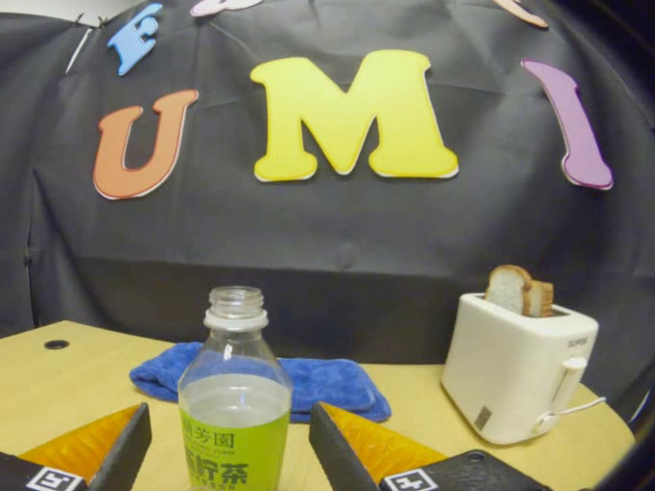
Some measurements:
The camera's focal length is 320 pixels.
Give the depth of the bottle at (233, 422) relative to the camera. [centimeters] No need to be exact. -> 11 cm
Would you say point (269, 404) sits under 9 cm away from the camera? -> Nope
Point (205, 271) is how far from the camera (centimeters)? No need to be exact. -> 55 cm
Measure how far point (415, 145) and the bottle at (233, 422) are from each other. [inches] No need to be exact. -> 20 in
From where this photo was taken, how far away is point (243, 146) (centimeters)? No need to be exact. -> 56 cm
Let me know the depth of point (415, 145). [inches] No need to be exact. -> 19 in
